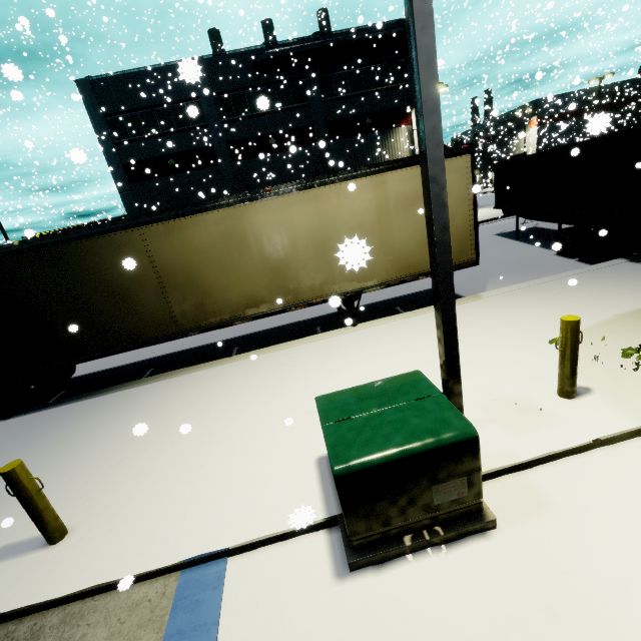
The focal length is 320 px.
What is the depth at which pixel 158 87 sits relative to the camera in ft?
76.6

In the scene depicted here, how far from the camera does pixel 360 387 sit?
394cm

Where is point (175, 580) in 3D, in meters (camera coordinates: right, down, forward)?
(-1.50, 2.69, 3.32)

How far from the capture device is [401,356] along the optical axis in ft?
21.4

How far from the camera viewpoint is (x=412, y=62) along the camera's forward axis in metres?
2.96

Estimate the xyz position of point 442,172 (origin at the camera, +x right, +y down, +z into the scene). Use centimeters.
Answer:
(120, -146, 317)

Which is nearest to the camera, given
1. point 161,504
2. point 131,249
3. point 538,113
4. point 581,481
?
point 581,481

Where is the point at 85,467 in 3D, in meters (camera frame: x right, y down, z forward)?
(-3.84, 2.40, 5.25)

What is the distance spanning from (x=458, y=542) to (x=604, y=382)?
3.31 metres

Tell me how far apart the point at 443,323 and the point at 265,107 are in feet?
11.6

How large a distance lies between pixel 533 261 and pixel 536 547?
11.1 metres

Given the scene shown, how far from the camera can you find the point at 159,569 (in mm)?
3361

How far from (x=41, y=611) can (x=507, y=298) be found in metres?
9.68

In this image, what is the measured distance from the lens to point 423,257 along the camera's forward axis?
7977mm

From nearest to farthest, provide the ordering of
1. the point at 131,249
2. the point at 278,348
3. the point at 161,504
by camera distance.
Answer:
the point at 161,504 < the point at 131,249 < the point at 278,348

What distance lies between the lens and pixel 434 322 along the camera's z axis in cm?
775

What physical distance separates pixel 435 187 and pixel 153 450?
5611 mm

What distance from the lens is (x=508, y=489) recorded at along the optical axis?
350cm

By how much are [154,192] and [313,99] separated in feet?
47.3

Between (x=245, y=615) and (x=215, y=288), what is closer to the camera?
(x=245, y=615)

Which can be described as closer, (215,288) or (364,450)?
(364,450)

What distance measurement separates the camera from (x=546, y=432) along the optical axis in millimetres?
3928

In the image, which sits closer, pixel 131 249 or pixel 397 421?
pixel 397 421
